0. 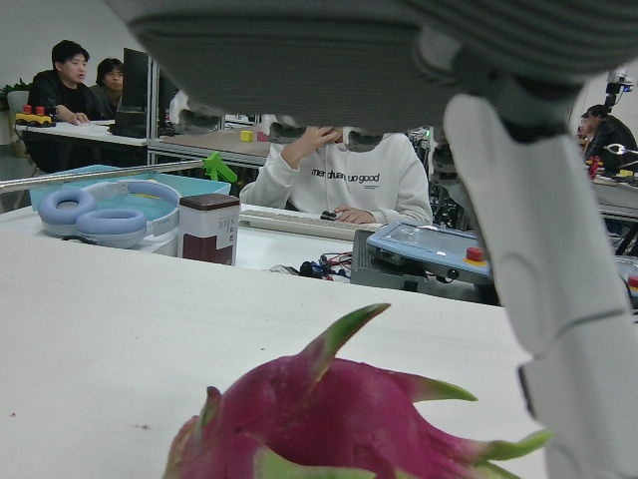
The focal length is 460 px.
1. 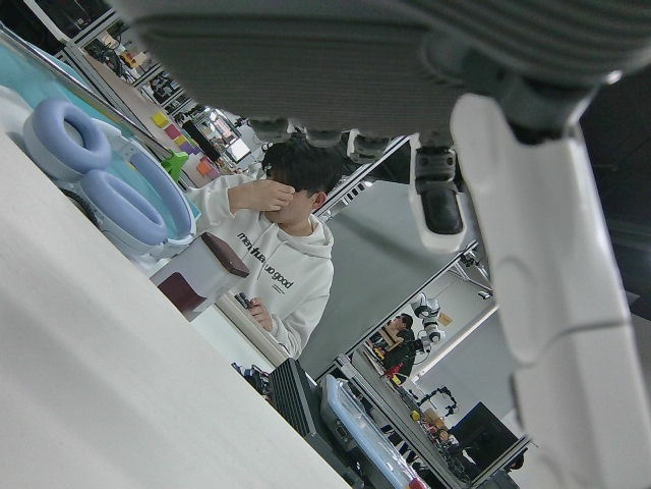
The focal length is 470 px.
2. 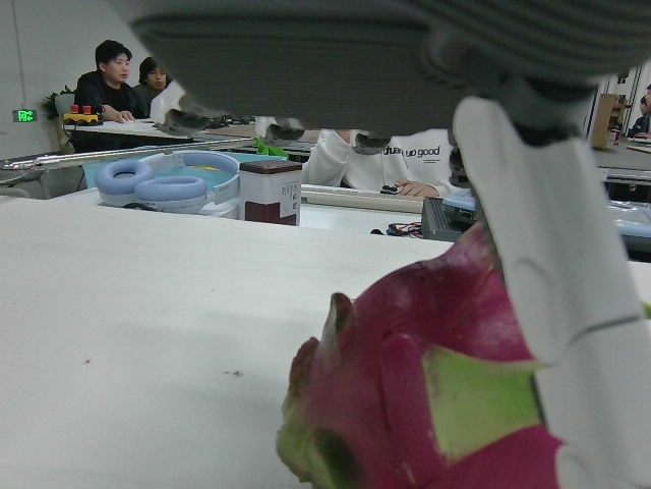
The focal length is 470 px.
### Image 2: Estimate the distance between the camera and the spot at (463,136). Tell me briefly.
Estimated at 7.9 cm.

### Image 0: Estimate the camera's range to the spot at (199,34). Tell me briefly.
It's roughly 7.8 cm from the lens.

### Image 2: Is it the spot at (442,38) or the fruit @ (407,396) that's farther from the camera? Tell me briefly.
The farther one is the fruit @ (407,396).

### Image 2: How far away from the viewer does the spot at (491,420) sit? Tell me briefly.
Looks like 12.1 cm.

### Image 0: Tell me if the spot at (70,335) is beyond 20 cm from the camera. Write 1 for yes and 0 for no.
1

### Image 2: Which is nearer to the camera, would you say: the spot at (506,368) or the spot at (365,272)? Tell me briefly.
The spot at (506,368) sits closer.

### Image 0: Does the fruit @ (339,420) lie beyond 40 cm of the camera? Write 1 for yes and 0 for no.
0

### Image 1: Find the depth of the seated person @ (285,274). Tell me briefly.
Roughly 138.1 cm from the viewpoint.

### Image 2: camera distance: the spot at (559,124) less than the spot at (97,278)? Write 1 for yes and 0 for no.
1

